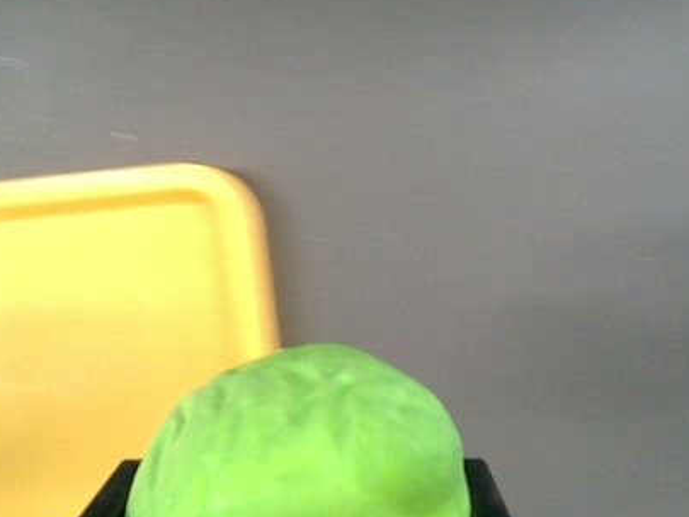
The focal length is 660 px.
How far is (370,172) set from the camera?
399 mm

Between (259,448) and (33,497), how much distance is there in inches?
15.32

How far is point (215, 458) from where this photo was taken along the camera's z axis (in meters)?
0.117

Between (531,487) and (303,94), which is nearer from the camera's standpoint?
(303,94)

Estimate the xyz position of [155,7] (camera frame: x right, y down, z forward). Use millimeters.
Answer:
(-110, -145, 379)

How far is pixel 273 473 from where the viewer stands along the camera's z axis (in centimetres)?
11.3

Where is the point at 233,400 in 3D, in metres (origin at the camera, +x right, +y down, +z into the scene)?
(-0.022, 0.028, 0.129)

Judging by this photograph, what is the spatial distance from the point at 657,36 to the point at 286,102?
8.72 inches

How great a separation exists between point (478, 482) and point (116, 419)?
0.339 metres

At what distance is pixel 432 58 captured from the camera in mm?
388

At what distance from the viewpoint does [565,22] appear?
15.18 inches

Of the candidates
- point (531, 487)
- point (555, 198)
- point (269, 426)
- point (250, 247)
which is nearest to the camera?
point (269, 426)

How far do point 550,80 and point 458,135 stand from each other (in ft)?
0.205

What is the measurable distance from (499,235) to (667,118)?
122mm

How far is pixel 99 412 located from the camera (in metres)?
0.422

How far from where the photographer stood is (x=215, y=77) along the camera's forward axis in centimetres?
38.6

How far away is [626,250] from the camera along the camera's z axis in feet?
1.347

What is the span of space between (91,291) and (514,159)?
0.273m

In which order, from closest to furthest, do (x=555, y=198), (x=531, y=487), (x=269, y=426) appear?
(x=269, y=426), (x=555, y=198), (x=531, y=487)

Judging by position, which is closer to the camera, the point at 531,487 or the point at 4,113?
the point at 4,113

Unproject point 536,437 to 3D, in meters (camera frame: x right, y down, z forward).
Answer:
(0.126, 0.118, 0.431)

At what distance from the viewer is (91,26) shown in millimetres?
380

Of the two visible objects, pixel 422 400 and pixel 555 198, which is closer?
pixel 422 400
